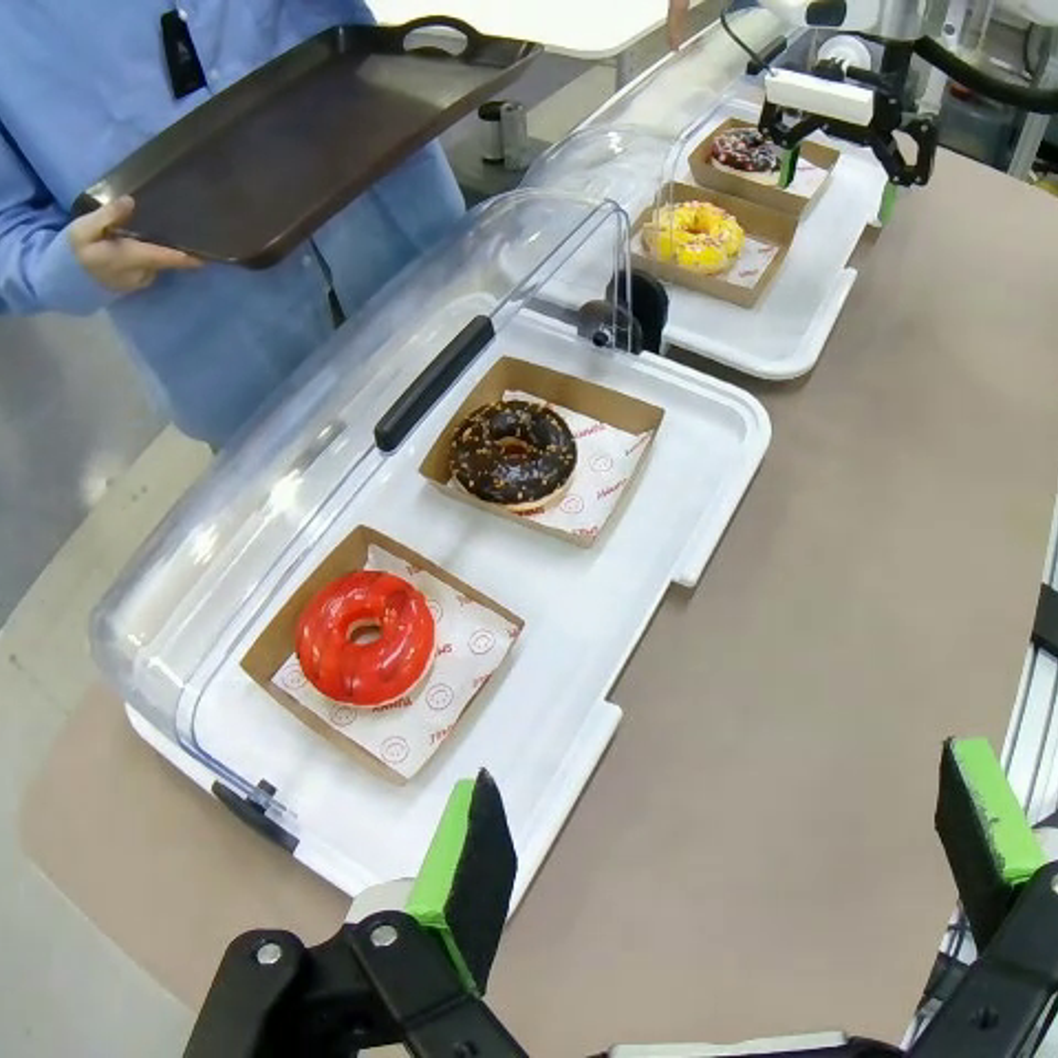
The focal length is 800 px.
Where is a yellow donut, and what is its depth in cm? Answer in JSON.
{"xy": [699, 236], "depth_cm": 72.0}
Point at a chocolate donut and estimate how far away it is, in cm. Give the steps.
Position in the image: (512, 450)
Edge pixels: (452, 454), (576, 454)
Size in the image = 576 - 452 = 124 px
Actual size ≈ 9.0 cm
Depth = focal length · actual size / size in the image = 800 · 9.0 / 124 = 58.1 cm
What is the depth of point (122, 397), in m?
1.743
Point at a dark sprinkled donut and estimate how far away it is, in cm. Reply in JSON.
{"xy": [728, 153], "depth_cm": 80.1}
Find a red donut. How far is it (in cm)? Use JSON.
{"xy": [366, 638], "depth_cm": 49.1}
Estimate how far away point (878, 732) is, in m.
0.510
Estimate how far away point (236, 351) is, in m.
0.600
